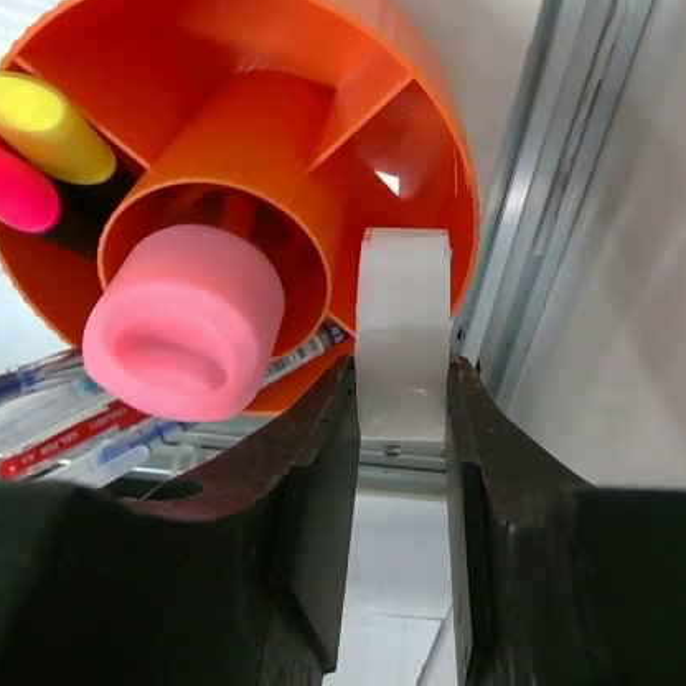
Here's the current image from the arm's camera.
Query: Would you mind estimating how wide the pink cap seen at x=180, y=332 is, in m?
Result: 0.039 m
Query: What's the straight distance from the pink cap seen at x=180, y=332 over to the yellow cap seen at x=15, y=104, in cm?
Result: 7.7 cm
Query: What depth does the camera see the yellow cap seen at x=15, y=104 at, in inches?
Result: 6.3 in
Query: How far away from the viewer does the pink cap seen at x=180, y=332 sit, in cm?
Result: 14.1 cm
